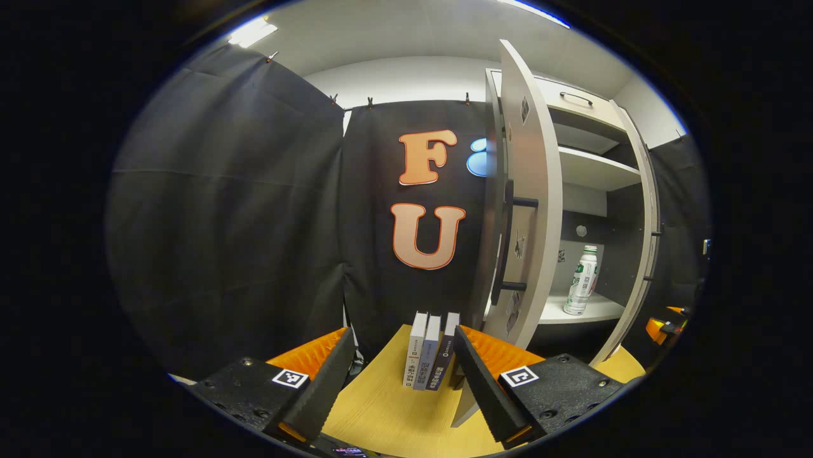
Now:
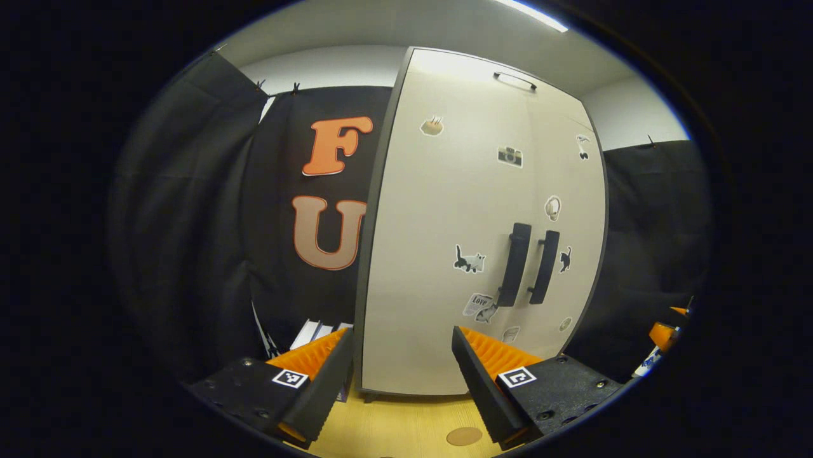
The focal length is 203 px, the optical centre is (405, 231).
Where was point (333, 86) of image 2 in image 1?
[406, 100]
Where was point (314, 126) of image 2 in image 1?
[401, 139]
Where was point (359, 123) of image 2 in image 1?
[443, 136]
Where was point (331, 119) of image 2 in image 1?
[417, 133]
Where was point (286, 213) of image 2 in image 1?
[384, 219]
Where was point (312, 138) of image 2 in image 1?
[403, 150]
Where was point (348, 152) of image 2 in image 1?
[439, 164]
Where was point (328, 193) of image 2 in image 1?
[425, 200]
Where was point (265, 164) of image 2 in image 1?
[358, 174]
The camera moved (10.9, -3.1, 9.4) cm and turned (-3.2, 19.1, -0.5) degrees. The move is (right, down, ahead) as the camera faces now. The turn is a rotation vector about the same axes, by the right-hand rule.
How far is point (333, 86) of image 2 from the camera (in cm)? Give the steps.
In image 1: (406, 100)
Lens distortion: too large to triangulate
Depth ≈ 84.4 cm
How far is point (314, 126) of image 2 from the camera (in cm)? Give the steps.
In image 1: (401, 139)
Lens distortion: too large to triangulate
Depth ≈ 77.5 cm
